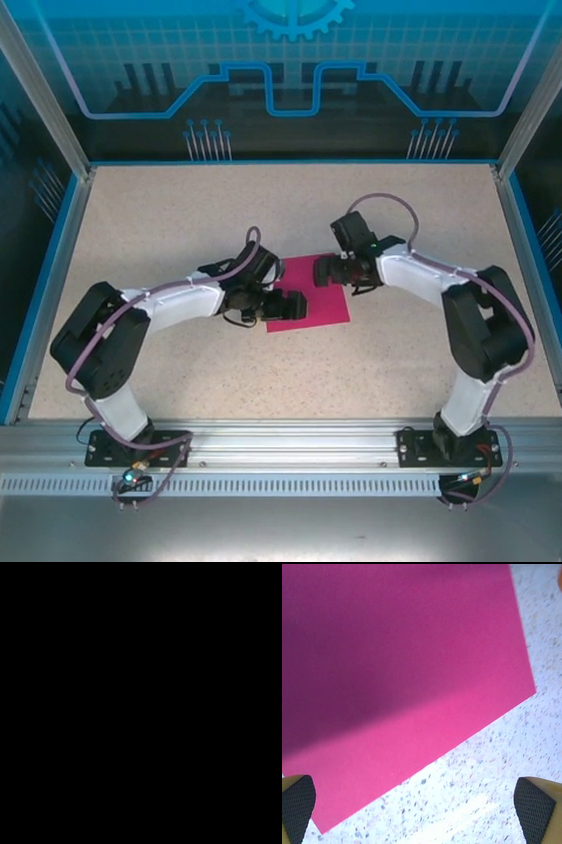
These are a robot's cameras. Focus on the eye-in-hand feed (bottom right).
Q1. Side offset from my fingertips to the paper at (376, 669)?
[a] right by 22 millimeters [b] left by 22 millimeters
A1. b

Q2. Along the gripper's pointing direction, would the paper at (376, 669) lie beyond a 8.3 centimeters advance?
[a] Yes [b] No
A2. b

